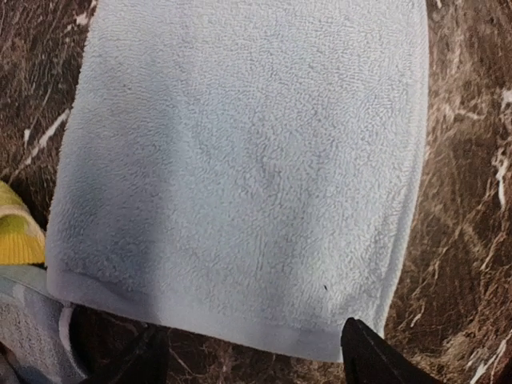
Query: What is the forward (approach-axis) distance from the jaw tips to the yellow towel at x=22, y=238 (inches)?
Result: Approx. 1.7 in
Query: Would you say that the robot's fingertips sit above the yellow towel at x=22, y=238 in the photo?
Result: No
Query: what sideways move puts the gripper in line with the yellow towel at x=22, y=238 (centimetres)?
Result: 14.4 cm to the left
